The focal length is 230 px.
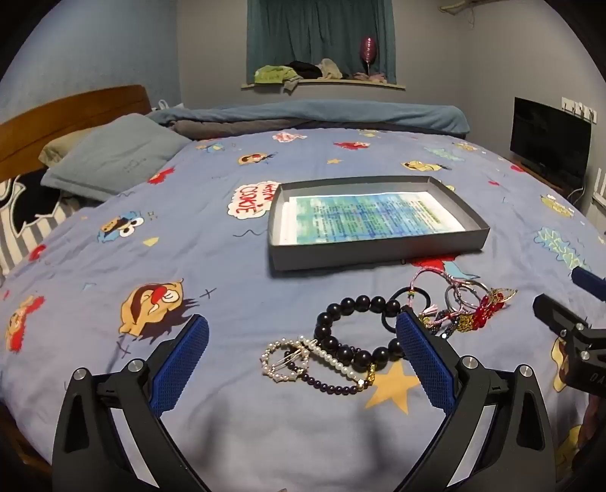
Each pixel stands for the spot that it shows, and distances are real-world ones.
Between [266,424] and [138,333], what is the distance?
0.16 meters

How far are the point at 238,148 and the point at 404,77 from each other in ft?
6.79

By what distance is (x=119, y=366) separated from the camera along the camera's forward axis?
0.15 metres

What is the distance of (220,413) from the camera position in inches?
5.29

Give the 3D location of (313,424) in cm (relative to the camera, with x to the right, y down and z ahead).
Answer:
(0.7, 12.2, 13.0)

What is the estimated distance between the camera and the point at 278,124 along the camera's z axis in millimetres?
1038

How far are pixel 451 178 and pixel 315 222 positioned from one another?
40.8 cm

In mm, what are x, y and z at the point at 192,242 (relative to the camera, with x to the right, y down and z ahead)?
(-167, -12, 325)

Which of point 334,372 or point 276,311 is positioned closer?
point 334,372

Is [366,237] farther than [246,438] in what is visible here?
Yes

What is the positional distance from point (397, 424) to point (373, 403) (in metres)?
0.03

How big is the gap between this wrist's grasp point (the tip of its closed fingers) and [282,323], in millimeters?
87

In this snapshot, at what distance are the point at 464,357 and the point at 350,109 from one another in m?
1.25

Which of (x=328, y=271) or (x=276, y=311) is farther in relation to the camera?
(x=328, y=271)

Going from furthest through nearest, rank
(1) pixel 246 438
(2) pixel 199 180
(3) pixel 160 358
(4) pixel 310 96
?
(4) pixel 310 96, (2) pixel 199 180, (1) pixel 246 438, (3) pixel 160 358

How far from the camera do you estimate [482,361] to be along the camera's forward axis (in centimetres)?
14.0

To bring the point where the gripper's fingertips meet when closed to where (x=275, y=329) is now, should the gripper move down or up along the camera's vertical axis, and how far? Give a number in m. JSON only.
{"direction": "down", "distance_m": 0.037}

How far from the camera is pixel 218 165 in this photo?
0.64 metres

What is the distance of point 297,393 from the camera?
0.15 meters

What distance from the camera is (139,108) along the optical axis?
3.597 feet

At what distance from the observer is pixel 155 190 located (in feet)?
1.64

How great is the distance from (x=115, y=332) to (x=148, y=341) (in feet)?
0.17

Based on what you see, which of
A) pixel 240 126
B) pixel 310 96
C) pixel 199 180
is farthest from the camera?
pixel 310 96

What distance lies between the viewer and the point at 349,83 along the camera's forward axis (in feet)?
5.96

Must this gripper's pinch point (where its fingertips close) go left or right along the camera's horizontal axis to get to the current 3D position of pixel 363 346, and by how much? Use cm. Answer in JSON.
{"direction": "right", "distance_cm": 5.2}

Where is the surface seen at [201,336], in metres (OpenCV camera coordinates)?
(-0.048, 0.041, 0.098)

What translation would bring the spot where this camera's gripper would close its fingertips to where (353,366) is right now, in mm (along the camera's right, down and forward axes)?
(41, 58, 35)
